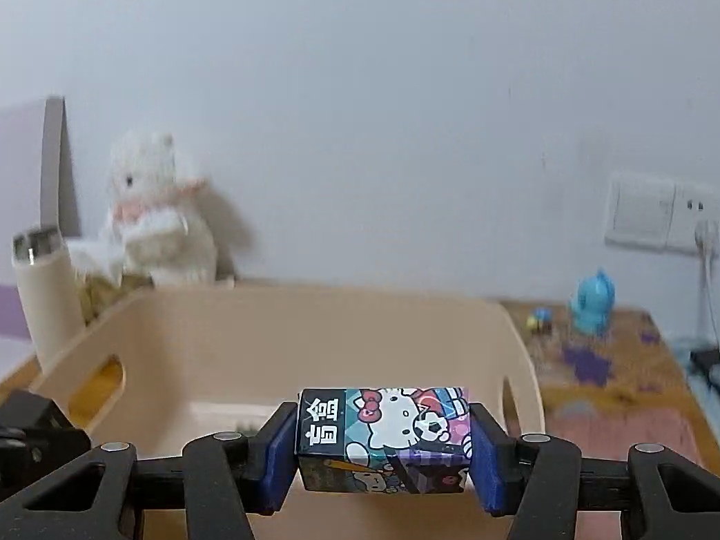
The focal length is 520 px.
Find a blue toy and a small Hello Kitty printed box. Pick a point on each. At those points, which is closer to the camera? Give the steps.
Blue toy: pixel (591, 306), depth ≈ 56.7 cm
Small Hello Kitty printed box: pixel (361, 440), depth ≈ 12.6 cm
Comparison: 12.6 < 56.7
Closer: small Hello Kitty printed box
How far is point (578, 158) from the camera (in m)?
0.585
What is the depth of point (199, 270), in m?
0.637
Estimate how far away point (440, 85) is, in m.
0.577
